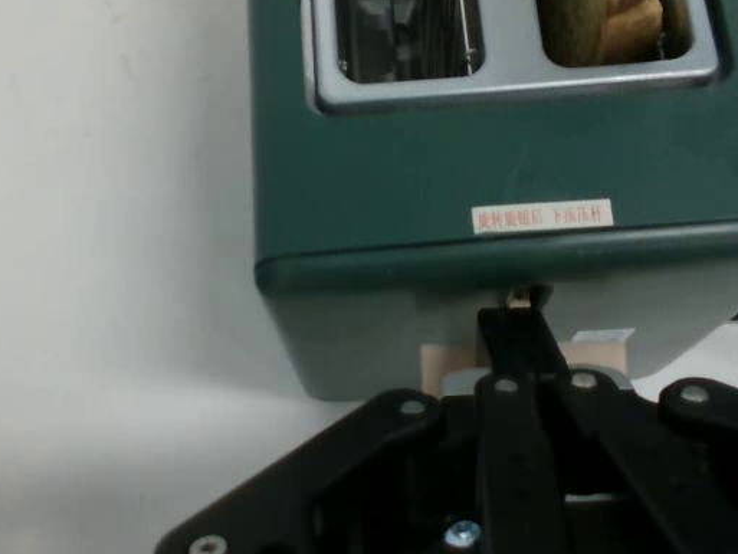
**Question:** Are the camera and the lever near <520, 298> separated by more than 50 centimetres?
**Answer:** No.

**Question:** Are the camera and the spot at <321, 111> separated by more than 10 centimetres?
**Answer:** Yes.

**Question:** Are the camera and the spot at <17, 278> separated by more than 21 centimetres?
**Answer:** Yes.

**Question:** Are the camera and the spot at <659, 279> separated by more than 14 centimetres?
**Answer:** Yes.

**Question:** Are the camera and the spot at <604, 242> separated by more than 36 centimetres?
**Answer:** No.

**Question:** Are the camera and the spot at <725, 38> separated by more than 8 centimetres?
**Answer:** Yes.

